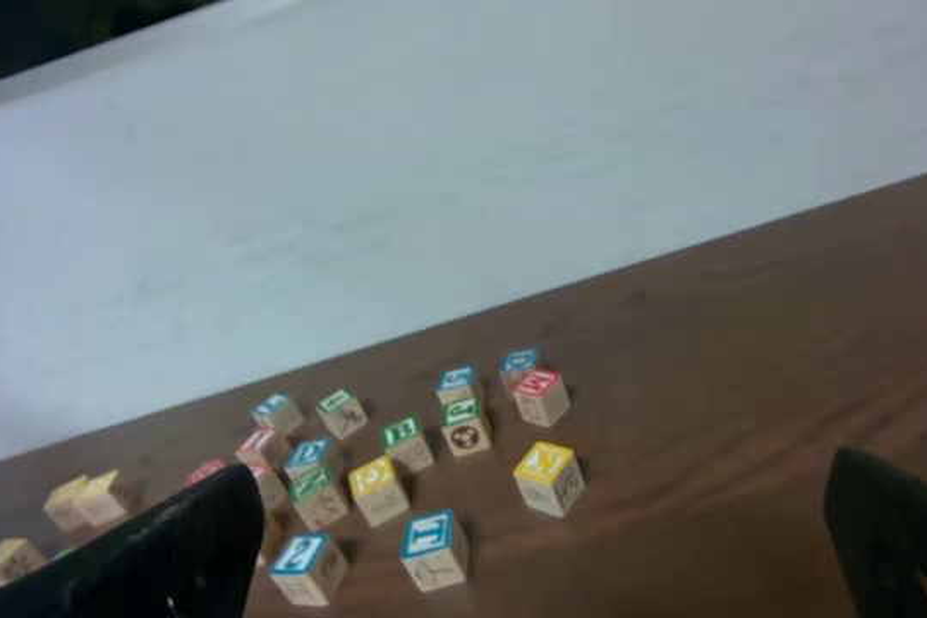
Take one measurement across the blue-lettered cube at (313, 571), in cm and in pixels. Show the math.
Actual size ≈ 4.1 cm
Endpoints: (283, 551), (338, 587)
Size in the image = √((338 − 283)² + (587 − 551)²) = 66 px
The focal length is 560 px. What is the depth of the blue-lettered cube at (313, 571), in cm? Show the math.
Depth = focal length × actual size / size in the image = 560 × 4.1 / 66 = 34.8 cm
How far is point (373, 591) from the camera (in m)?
0.339
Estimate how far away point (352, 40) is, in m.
0.524
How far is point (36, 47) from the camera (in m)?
0.526
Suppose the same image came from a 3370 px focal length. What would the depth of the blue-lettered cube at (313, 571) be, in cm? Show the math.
Depth = focal length × actual size / size in the image = 3370 × 4.1 / 66 = 209.3 cm
